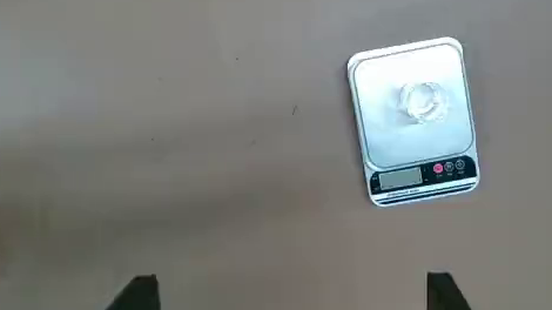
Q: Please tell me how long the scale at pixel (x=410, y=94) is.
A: 20.1 cm
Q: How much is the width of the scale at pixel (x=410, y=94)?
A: 14.2 cm
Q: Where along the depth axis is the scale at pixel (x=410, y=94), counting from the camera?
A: 56.2 cm
